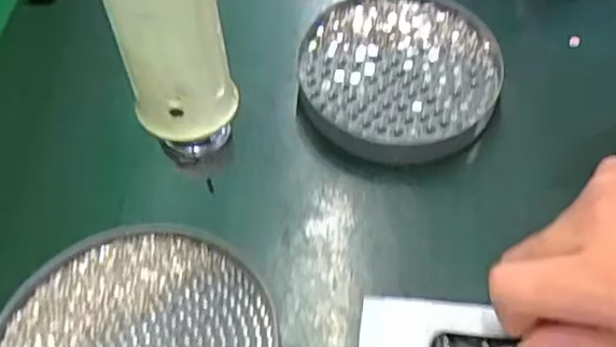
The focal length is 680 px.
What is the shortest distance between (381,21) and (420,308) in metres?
0.176

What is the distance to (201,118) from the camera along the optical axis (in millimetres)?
242

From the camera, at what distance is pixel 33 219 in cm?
43.7

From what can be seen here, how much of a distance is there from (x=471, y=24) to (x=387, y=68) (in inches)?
2.41

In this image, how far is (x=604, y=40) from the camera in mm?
402

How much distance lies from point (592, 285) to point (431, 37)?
195mm

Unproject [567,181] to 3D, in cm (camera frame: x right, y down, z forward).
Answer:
(14.2, 0.5, 35.3)

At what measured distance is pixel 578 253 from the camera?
0.254m

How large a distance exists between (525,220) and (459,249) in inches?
1.58

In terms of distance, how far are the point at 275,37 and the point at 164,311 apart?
17.8cm

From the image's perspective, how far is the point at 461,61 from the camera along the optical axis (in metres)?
0.385

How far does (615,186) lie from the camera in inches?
10.31

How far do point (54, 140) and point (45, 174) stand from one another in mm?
22

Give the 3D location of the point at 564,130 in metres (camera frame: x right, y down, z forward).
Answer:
(0.152, -0.025, 0.380)

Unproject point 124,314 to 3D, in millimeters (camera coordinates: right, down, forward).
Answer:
(-77, 60, 310)

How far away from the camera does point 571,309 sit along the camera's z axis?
250 millimetres

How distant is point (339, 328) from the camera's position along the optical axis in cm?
31.0

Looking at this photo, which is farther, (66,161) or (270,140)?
(66,161)

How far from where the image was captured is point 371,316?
0.313m
